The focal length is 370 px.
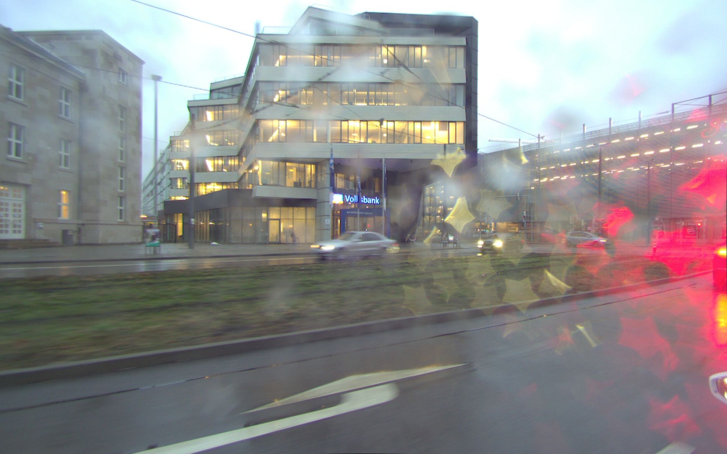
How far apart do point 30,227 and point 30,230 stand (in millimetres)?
209

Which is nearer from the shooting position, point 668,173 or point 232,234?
point 232,234

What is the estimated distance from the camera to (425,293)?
307 inches

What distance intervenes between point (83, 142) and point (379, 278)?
28735mm

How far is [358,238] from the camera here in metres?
19.3

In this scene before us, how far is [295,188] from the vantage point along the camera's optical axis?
1513 inches

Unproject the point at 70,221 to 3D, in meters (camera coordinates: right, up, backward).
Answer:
(-21.52, 0.60, -27.13)

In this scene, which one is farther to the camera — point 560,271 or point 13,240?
point 13,240

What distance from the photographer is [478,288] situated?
8611 millimetres

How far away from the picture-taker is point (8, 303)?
22.3ft

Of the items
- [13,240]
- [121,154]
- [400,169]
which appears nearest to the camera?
[13,240]

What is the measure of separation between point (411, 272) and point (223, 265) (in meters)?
6.75

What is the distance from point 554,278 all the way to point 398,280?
428cm

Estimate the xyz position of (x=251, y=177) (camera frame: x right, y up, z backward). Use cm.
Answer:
(-1205, 528, -3935)

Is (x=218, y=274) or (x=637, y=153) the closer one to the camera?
(x=218, y=274)

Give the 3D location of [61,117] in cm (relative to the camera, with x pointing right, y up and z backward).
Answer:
(-2161, 763, -2641)

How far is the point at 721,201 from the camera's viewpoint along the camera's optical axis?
23391mm

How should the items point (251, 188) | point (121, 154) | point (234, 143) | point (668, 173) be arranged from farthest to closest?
point (668, 173), point (234, 143), point (251, 188), point (121, 154)

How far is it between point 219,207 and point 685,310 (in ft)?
136

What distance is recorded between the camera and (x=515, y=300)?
7281 mm

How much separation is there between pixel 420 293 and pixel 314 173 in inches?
1295

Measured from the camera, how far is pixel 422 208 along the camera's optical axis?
4879 centimetres

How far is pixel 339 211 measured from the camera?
126 feet
